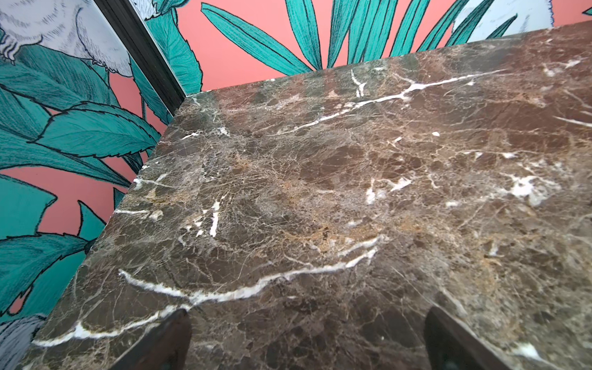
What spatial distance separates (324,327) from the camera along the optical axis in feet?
0.511

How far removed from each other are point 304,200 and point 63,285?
0.941 feet

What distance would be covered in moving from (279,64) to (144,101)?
9.23 inches

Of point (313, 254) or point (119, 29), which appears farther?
point (119, 29)

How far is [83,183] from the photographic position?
30.6 cm

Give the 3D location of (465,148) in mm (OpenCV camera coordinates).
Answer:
(159, -32, 216)

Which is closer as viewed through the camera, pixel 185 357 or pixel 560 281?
pixel 185 357

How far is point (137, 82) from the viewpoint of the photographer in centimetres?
40.3

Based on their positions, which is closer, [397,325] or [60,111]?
[397,325]

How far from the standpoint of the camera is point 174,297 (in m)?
0.195

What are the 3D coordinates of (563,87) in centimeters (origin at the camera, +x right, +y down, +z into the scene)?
(27.7, -9.4, 23.3)

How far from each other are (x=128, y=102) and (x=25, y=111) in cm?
13.3

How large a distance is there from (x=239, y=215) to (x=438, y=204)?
0.176 metres

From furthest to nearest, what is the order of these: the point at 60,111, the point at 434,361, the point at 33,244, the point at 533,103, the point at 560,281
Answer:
the point at 60,111, the point at 33,244, the point at 533,103, the point at 560,281, the point at 434,361

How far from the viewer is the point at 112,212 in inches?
13.28

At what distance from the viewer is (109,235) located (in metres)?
0.255

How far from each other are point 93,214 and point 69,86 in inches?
5.86

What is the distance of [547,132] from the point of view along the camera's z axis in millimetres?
205

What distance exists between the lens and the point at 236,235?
0.713 ft

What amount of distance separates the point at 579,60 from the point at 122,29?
597 millimetres

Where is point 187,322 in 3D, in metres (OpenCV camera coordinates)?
(-0.043, 0.051, 0.097)

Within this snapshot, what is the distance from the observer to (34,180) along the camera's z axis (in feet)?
0.852

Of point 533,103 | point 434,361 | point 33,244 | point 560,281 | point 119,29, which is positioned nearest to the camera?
point 434,361
